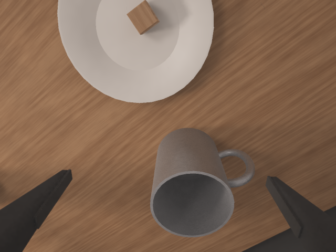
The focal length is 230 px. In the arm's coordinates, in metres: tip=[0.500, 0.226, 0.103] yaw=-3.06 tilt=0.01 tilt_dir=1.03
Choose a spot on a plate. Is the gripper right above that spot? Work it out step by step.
Plate: pixel (132, 54)
Going straight down, the gripper lands at: (172, 85)
Offset right in the picture ≈ -0.053 m
Offset up in the picture ≈ 0.035 m
Picture right, in the arm's axes = (cos(yaw), sin(yaw)) = (cos(-3.06), sin(-3.06)) = (-0.997, -0.082)
Picture up, in the arm's axes = (-sin(yaw), cos(yaw)) = (0.082, -0.997)
Move = offset right × picture right + offset up × picture up = -0.053 × (-0.997, -0.082) + 0.035 × (0.082, -0.997) = (0.056, -0.031) m
Target = tip + move = (0.500, 0.226) + (0.056, -0.031) = (0.556, 0.195) m
Distance to move = √(0.056² + (-0.031)²) = 0.064 m
Lined up (within 0.02 m)? 0.064 ≥ 0.02, so no
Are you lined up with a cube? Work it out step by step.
Cube: pixel (143, 17)
Going straight down, the gripper lands at: (172, 85)
Offset right in the picture ≈ -0.036 m
Offset up in the picture ≈ 0.078 m
Picture right, in the arm's axes = (cos(yaw), sin(yaw)) = (cos(-3.06), sin(-3.06)) = (-0.997, -0.082)
Picture up, in the arm's axes = (-sin(yaw), cos(yaw)) = (0.082, -0.997)
Move = offset right × picture right + offset up × picture up = -0.036 × (-0.997, -0.082) + 0.078 × (0.082, -0.997) = (0.042, -0.075) m
Target = tip + move = (0.500, 0.226) + (0.042, -0.075) = (0.542, 0.151) m
Distance to move = √(0.042² + (-0.075)²) = 0.086 m
Lined up (within 0.02 m)? 0.086 ≥ 0.02, so no
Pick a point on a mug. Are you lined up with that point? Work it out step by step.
Mug: pixel (193, 192)
Going straight down, the gripper lands at: (172, 85)
Offset right in the picture ≈ 0.035 m
Offset up in the picture ≈ -0.153 m
Picture right, in the arm's axes = (cos(yaw), sin(yaw)) = (cos(-3.06), sin(-3.06)) = (-0.997, -0.082)
Picture up, in the arm's axes = (-sin(yaw), cos(yaw)) = (0.082, -0.997)
Move = offset right × picture right + offset up × picture up = 0.035 × (-0.997, -0.082) + (-0.153) × (0.082, -0.997) = (-0.047, 0.150) m
Target = tip + move = (0.500, 0.226) + (-0.047, 0.150) = (0.453, 0.376) m
Distance to move = √((-0.047)² + 0.150²) = 0.157 m
Lined up (within 0.02 m)? 0.157 ≥ 0.02, so no
